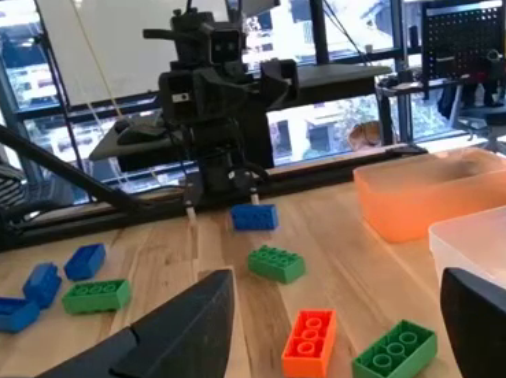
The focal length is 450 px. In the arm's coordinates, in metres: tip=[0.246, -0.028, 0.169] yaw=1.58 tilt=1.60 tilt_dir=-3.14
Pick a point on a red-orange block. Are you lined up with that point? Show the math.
Red-orange block: pixel (309, 344)
Spot straight below the gripper: below the image
Error right in the image ≈ -0.024 m
Error up in the image ≈ 0.201 m
Image right, in the arm's axes = (cos(yaw), sin(yaw)) = (cos(1.58), sin(1.58)) = (-0.009, 1.000)
Image up, in the arm's axes = (-sin(yaw), cos(yaw)) = (-1.000, -0.009)
Move = error right × image right + error up × image up = -0.024 × (-0.009, 1.000) + 0.201 × (-1.000, -0.009) = (-0.201, -0.026) m
New position = tip + move = (0.246, -0.028) + (-0.201, -0.026) = (0.045, -0.054) m
Length of the move = √((-0.201)² + (-0.026)²) = 0.203 m
Lined up (within 0.02 m)? 0.203 ≥ 0.02, so no
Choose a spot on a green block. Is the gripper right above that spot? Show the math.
Green block: pixel (399, 354)
Spot straight below the gripper: below the image
Error right in the image ≈ 0.043 m
Error up in the image ≈ 0.177 m
Image right, in the arm's axes = (cos(yaw), sin(yaw)) = (cos(1.58), sin(1.58)) = (-0.009, 1.000)
Image up, in the arm's axes = (-sin(yaw), cos(yaw)) = (-1.000, -0.009)
Move = error right × image right + error up × image up = 0.043 × (-0.009, 1.000) + 0.177 × (-1.000, -0.009) = (-0.177, 0.041) m
New position = tip + move = (0.246, -0.028) + (-0.177, 0.041) = (0.069, 0.013) m
Length of the move = √((-0.177)² + 0.041²) = 0.182 m
Lined up (within 0.02 m)? 0.182 ≥ 0.02, so no
